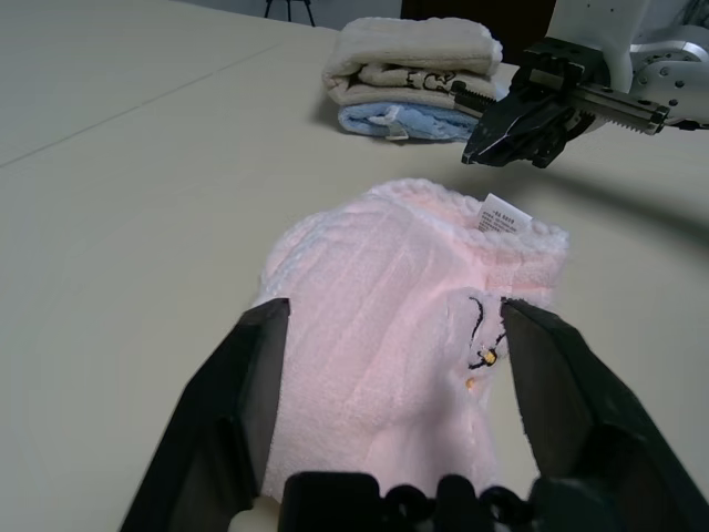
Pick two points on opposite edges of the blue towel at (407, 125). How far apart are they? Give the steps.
Actual size ≈ 3.2 cm
Opposite edges: (407, 103), (407, 138)
Size in the image = 138 − 103 = 35 px
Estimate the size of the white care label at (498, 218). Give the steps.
Actual size ≈ 2.3 cm
Opposite edges: (481, 208), (519, 231)
Size in the image = √((519 − 481)² + (231 − 208)²) = 44 px
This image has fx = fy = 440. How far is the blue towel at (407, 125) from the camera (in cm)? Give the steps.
Depth = focal length × actual size ÷ size in the image = 440 × 3.2 ÷ 35 = 40.2 cm
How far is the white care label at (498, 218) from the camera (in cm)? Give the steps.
Depth = focal length × actual size ÷ size in the image = 440 × 2.3 ÷ 44 = 23.0 cm
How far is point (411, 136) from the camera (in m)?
0.449
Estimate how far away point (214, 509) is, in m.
0.077
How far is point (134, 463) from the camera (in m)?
0.189
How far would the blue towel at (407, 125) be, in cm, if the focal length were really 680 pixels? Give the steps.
Depth = focal length × actual size ÷ size in the image = 680 × 3.2 ÷ 35 = 62.2 cm
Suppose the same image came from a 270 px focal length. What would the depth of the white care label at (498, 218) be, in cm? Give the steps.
Depth = focal length × actual size ÷ size in the image = 270 × 2.3 ÷ 44 = 14.1 cm
